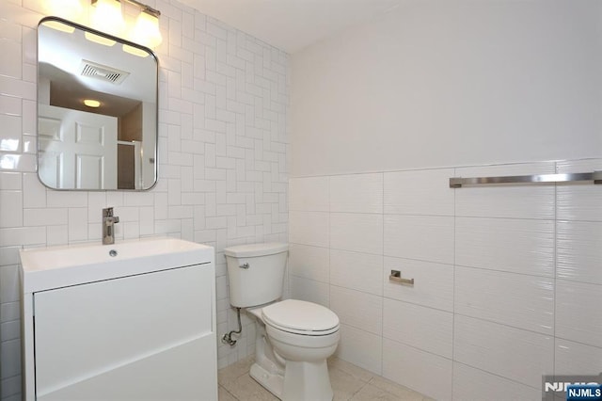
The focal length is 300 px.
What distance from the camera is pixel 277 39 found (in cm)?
215

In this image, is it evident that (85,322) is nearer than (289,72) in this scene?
Yes

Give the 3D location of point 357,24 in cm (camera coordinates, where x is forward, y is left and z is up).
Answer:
(195, -38, 117)

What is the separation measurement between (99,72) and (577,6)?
2.22 m

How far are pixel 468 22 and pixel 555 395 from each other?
5.97ft

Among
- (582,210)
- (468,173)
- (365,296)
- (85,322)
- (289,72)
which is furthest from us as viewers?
(289,72)

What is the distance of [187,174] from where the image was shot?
1791 millimetres

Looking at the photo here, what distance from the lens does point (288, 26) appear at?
1991 millimetres

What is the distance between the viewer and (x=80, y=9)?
1412 millimetres

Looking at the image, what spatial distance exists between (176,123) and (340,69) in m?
1.15

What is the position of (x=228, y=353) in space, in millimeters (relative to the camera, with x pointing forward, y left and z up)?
(1994, 492, -1033)

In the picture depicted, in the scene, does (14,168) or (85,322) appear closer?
(85,322)

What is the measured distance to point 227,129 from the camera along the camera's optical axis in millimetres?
1981

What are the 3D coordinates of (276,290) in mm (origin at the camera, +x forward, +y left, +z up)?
(1976, 167, -601)

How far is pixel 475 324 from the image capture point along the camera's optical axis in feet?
4.98

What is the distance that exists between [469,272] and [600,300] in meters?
0.48

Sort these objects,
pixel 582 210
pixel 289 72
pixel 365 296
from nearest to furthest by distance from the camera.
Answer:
1. pixel 582 210
2. pixel 365 296
3. pixel 289 72

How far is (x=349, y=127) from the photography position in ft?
6.60

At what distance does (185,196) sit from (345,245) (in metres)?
1.09

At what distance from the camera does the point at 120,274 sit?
3.63ft

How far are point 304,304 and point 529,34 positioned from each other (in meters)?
1.80

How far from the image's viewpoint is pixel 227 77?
198 centimetres

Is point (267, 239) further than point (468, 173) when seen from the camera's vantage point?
Yes
